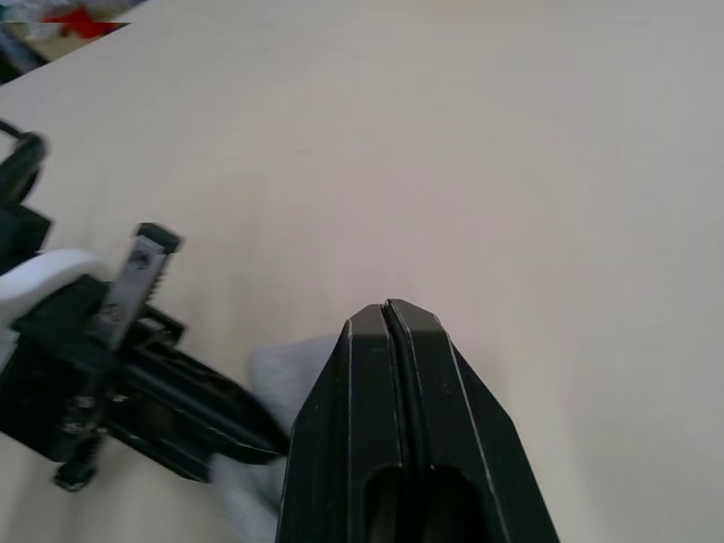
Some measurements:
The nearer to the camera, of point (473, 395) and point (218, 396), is point (473, 395).
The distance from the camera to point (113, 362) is 0.147 m.
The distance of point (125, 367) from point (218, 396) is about 0.033 m.
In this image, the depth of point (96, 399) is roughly 0.149 m.
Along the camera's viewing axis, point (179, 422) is 0.163 m out.
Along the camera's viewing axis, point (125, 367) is 0.153 m out.
